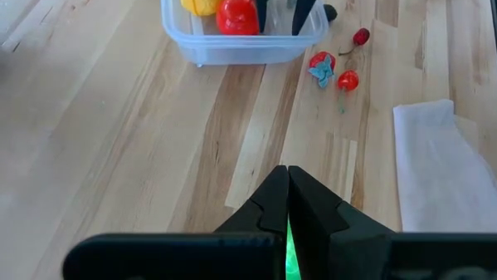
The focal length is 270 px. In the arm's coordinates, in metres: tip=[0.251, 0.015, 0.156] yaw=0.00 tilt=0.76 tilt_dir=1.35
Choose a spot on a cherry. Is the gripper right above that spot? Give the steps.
Cherry: pixel (361, 37)
Spot straight below the gripper: (243, 216)
Offset right in the picture ≈ 0.151 m
Offset up in the picture ≈ 0.234 m
Picture right, in the arm's axes = (cos(yaw), sin(yaw)) = (cos(0.00), sin(0.00)) = (1.000, 0.000)
Picture up, in the arm's axes = (-sin(yaw), cos(yaw)) = (0.000, 1.000)
Move = offset right * picture right + offset up * picture up = 0.151 * (1.000, 0.000) + 0.234 * (0.000, 1.000) = (0.151, 0.234) m
Goal = tip + move = (0.251, 0.015) + (0.151, 0.234) = (0.402, 0.249) m
Length of the move = sqrt(0.151^2 + 0.234^2) = 0.278 m
Lined up (within 0.02 m)? 0.278 >= 0.02, so no
